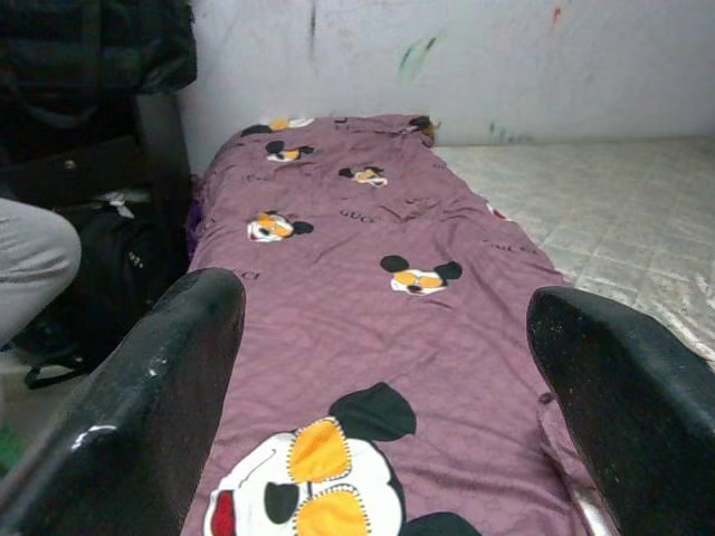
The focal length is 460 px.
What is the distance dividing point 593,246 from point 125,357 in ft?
3.16

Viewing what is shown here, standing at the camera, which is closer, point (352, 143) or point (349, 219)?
point (349, 219)

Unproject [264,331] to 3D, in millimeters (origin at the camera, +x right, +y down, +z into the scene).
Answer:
(-132, 87, 632)

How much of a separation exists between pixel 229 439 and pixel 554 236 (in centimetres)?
74.0

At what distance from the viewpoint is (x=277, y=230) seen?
0.89 meters

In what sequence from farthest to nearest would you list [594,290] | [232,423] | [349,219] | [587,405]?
1. [349,219]
2. [594,290]
3. [232,423]
4. [587,405]

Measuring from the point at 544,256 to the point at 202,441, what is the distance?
836 mm

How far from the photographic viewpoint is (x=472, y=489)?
0.42 metres

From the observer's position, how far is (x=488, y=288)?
721mm

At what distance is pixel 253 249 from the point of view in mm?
828

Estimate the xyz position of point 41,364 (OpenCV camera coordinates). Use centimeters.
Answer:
(-70.7, 21.4, 101.1)

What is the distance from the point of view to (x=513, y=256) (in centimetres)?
81.2

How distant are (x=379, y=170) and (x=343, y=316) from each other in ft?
1.94

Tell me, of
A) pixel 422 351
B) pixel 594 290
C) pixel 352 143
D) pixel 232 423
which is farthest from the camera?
pixel 352 143

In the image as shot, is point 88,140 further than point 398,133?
No

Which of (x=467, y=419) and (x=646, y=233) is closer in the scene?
(x=467, y=419)

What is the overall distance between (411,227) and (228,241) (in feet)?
1.16

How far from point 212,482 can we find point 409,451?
0.634 feet

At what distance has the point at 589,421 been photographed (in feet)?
0.26

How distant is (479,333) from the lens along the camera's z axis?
625 millimetres

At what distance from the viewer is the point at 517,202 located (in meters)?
1.07

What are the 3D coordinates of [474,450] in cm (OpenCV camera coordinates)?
(11.7, 18.5, 45.9)

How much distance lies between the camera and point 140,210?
1.05 m
